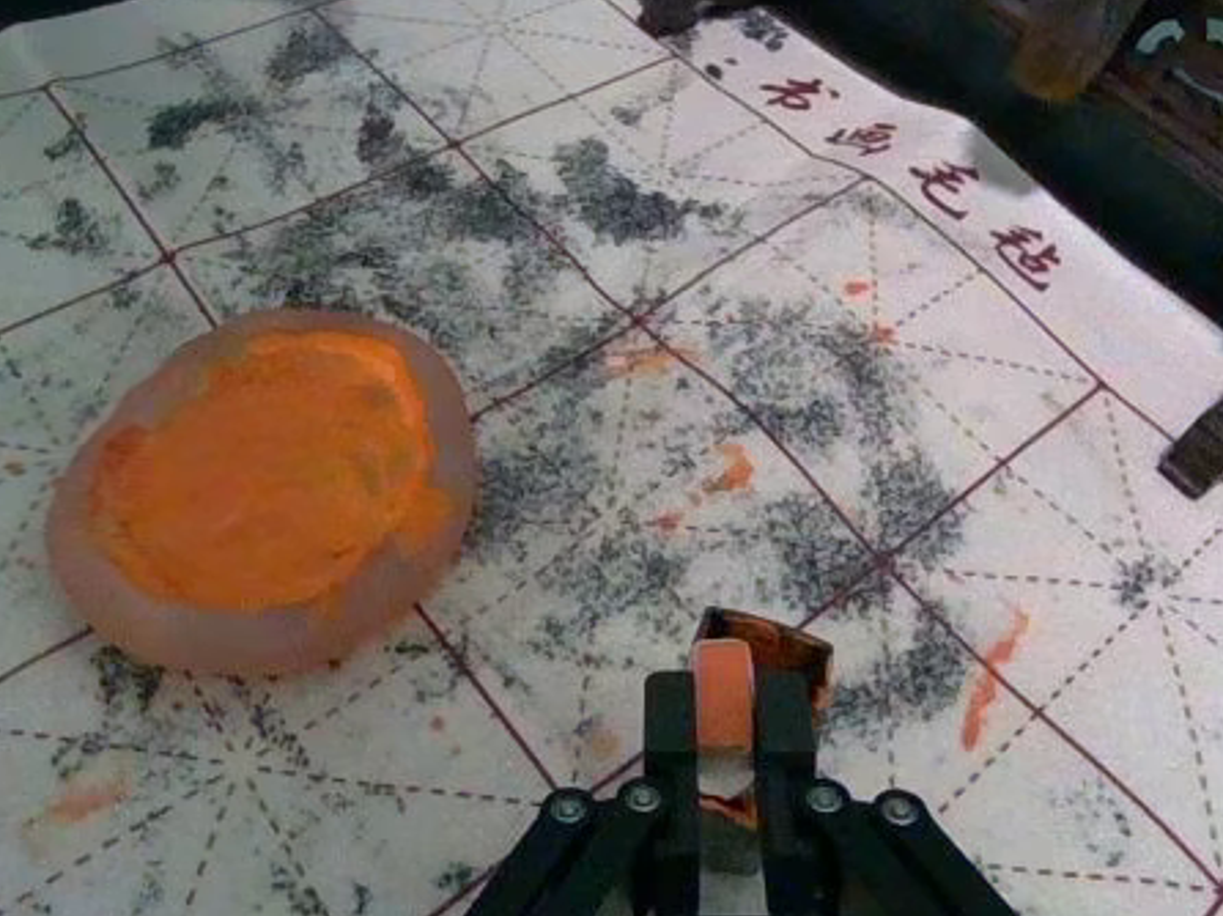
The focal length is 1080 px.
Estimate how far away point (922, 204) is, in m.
0.35
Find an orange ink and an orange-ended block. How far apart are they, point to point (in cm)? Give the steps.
Orange ink: pixel (245, 505), depth ≈ 25.2 cm
Orange-ended block: pixel (719, 659), depth ≈ 15.7 cm
Gap across the image ≈ 10.7 cm
Depth gap = 25.2 - 15.7 = 9.5 cm
Straight-line distance = √(gap across the image² + depth gap²) = √(10.7² + 9.5²) = 14.3 cm
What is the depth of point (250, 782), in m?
0.23
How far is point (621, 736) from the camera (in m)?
0.24
